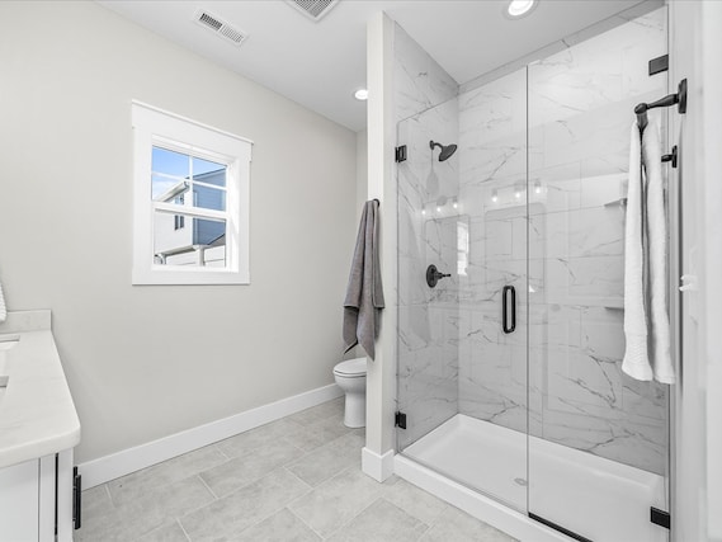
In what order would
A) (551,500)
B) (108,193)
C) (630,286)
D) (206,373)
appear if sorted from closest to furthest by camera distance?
(630,286) → (551,500) → (108,193) → (206,373)

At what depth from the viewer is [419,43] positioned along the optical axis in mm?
2205

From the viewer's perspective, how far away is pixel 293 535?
1.43 meters

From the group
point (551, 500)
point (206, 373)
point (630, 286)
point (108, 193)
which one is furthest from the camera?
point (206, 373)

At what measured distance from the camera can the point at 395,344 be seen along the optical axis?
1.97 metres

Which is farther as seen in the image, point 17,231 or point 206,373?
point 206,373

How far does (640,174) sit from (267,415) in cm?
260

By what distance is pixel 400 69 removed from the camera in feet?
6.70

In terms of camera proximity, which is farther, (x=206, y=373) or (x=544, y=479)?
(x=206, y=373)

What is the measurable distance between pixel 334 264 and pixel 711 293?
2845 millimetres

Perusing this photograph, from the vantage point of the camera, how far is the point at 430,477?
5.72 ft

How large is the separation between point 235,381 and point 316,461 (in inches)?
32.1

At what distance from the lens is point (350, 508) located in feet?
5.27

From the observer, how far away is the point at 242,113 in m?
2.46

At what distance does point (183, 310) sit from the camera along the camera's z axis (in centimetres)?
213

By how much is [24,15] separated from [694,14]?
2589mm

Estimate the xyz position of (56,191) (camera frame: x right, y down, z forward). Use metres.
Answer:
(-1.57, -0.41, 1.67)

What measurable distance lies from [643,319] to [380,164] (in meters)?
1.40

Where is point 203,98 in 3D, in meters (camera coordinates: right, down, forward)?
(-1.08, -1.18, 2.24)

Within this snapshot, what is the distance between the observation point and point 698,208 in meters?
0.59

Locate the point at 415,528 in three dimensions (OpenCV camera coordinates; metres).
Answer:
(0.24, 1.15, 1.48)

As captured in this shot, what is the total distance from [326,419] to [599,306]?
201 cm

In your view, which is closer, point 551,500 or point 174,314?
point 551,500
